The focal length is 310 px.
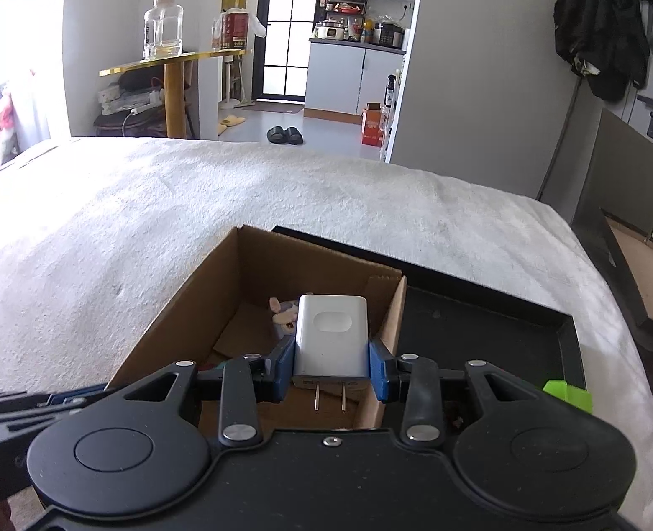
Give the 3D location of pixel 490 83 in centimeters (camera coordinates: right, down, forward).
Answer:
(80.9, -91.2, 119.8)

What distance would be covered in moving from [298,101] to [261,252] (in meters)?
3.24

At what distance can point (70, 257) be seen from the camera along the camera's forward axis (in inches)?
13.92

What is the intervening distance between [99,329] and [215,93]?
1856 millimetres

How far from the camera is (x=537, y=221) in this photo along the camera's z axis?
1.837 feet

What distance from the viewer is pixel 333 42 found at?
2.14 m

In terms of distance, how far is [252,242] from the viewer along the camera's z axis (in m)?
0.27

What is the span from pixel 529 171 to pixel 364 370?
1.82m

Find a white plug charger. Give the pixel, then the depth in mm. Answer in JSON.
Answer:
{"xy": [331, 335], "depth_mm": 127}

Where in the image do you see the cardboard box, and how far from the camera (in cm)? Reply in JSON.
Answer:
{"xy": [190, 302], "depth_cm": 21.5}

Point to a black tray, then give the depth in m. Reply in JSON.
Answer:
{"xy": [491, 339], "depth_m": 0.320}

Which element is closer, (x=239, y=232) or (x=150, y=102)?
(x=239, y=232)

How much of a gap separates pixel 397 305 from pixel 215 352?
16.8 cm

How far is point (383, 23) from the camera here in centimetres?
217.2

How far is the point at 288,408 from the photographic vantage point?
0.24 m

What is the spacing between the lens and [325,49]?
2.23 m

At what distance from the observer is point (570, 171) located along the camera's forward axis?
1.20 metres

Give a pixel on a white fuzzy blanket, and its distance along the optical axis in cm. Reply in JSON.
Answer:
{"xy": [198, 201], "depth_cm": 50.0}

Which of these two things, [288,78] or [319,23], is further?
[288,78]

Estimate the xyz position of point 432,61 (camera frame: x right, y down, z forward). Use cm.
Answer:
(51.0, -99.2, 120.9)

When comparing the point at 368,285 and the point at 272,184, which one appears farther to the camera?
the point at 272,184
